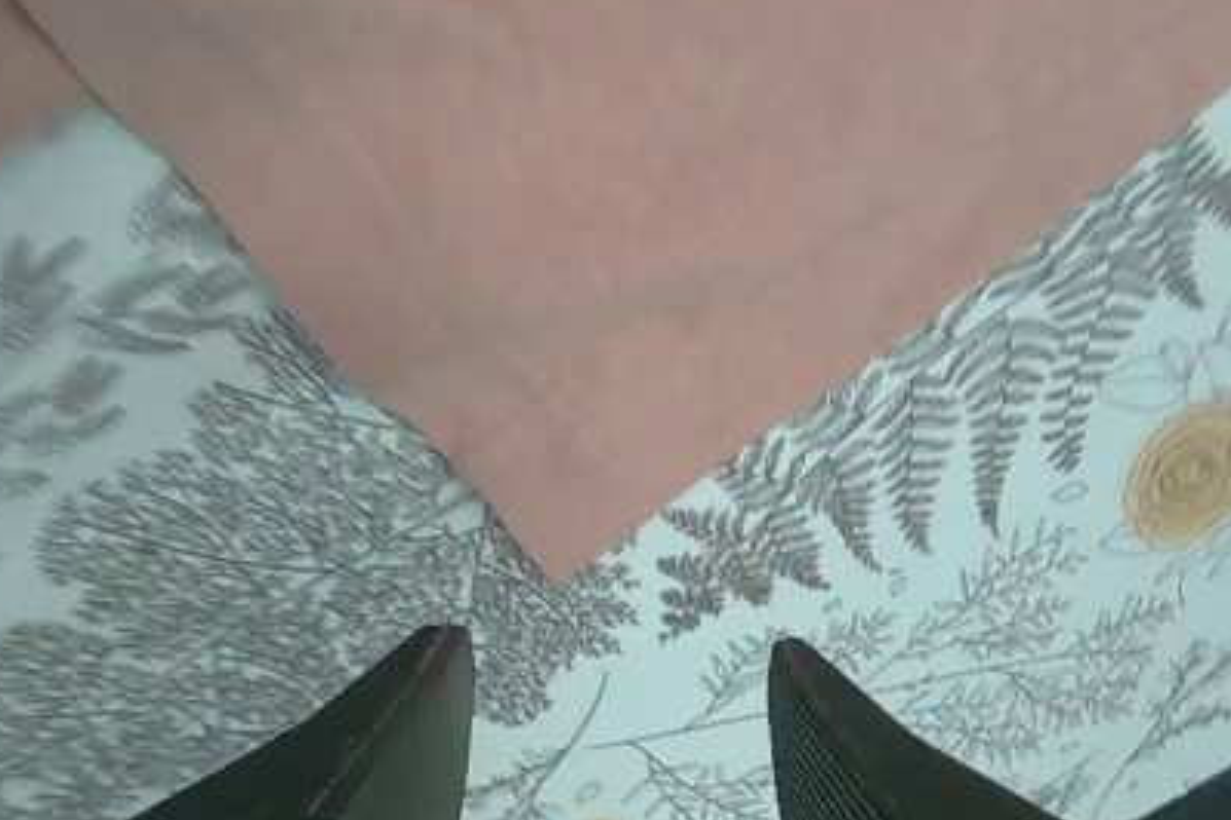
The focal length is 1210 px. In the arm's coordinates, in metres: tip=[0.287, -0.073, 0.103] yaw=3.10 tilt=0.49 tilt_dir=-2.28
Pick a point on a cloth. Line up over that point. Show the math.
Cloth: pixel (606, 115)
Spot straight below the gripper: (463, 390)
Error right in the image ≈ 0.027 m
Error up in the image ≈ 0.048 m
Image right, in the arm's axes = (cos(yaw), sin(yaw)) = (cos(3.10), sin(3.10)) = (-0.999, 0.042)
Image up, in the arm's axes = (-sin(yaw), cos(yaw)) = (-0.042, -0.999)
Move = error right × image right + error up × image up = 0.027 × (-0.999, 0.042) + 0.048 × (-0.042, -0.999) = (-0.029, -0.047) m
Goal = tip + move = (0.287, -0.073) + (-0.029, -0.047) = (0.258, -0.120) m
Distance to move = √((-0.029)² + (-0.047)²) = 0.055 m
Already lined up (within 0.02 m)? 0.055 ≥ 0.02, so no
